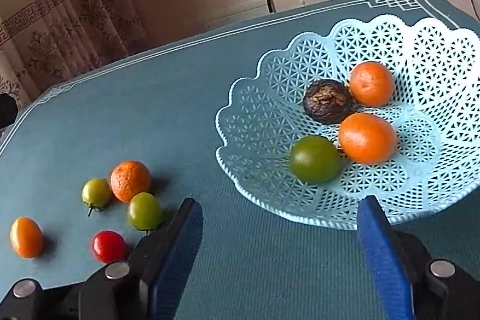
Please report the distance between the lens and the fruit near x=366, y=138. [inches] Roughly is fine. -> ~9 in
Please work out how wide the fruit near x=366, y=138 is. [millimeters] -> ~41 mm
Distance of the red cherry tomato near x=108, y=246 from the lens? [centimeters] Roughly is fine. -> ~22 cm
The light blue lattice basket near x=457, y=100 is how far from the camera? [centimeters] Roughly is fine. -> ~24 cm
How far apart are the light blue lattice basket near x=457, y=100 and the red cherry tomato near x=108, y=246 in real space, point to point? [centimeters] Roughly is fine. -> ~30 cm
